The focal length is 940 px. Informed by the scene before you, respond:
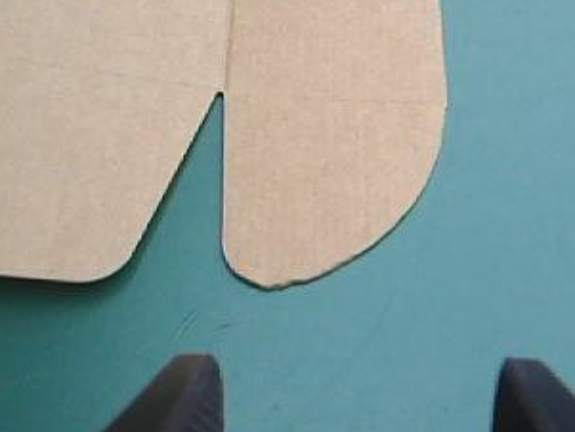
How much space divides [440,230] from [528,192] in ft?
0.142

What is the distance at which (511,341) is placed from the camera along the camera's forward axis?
0.355 meters

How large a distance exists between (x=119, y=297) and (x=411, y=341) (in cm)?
11.1

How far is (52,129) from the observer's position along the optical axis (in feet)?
1.268

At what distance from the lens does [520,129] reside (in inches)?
16.01

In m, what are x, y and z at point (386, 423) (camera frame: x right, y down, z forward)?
(0.036, 0.074, 0.338)

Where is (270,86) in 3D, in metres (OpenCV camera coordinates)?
(-0.008, -0.057, 0.414)

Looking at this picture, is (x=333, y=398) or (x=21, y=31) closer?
(x=333, y=398)

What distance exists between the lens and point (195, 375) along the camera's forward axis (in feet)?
0.364

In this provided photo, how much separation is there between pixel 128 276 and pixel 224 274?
1.42 inches

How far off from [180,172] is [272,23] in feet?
0.300

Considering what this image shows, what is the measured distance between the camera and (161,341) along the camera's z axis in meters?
0.353

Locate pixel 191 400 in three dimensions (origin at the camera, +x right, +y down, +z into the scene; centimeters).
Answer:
(-1.0, 2.0, 10.4)

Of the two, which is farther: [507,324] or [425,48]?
[425,48]

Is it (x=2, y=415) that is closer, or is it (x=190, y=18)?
(x=2, y=415)

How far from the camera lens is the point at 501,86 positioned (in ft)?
1.373

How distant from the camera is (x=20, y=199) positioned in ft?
1.204

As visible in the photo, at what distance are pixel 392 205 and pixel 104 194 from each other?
0.377ft

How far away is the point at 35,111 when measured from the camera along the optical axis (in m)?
0.389

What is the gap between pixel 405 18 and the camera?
1.439 feet

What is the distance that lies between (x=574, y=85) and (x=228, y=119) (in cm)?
15.7
